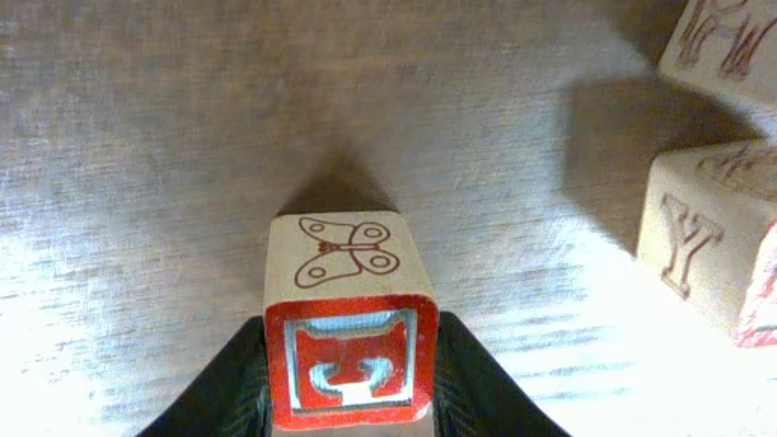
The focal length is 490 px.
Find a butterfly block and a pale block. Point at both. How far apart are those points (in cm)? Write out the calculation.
Butterfly block: at (349, 307), depth ≈ 8.4 cm
Pale block: at (753, 46), depth ≈ 8.1 cm
Difference in the image plane ≈ 8.1 cm
Depth difference = 8.4 - 8.1 = 0.3 cm
Total distance = √(difference in the image plane² + depth difference²) = √(8.1² + 0.3²) = 8.1 cm
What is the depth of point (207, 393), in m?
0.07
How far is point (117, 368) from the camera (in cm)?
12.0
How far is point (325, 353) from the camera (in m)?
0.09
